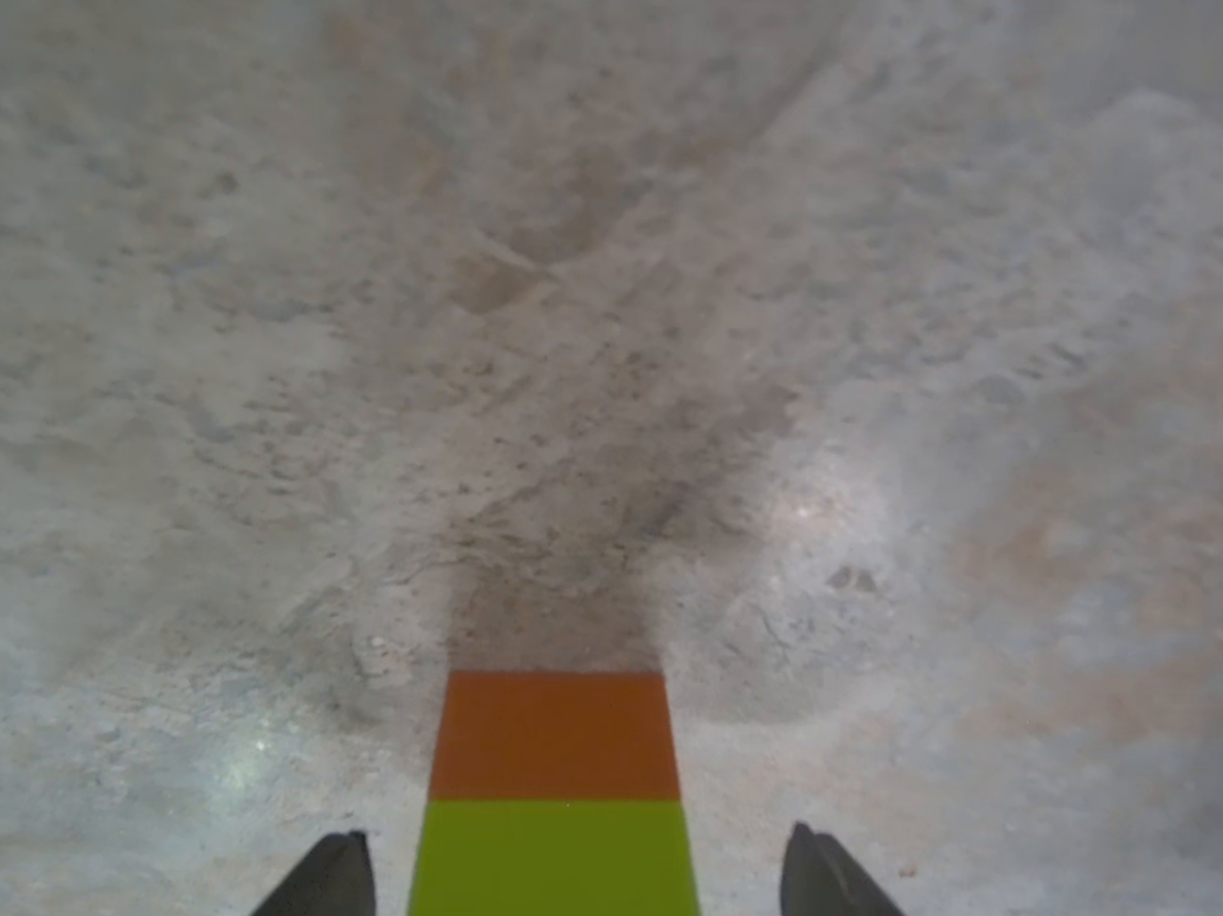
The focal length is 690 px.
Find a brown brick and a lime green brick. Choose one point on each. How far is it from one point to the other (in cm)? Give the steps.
Brown brick: at (556, 738), depth ≈ 8.9 cm
Lime green brick: at (551, 888), depth ≈ 7.6 cm
Gap in the image plane ≈ 1.1 cm
Depth gap = 8.9 − 7.6 = 1.3 cm
Total distance = √(gap in the image plane² + depth gap²) = √(1.1² + 1.3²) = 1.7 cm
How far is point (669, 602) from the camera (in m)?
0.089
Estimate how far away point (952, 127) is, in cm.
6.2
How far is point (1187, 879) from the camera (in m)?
0.122
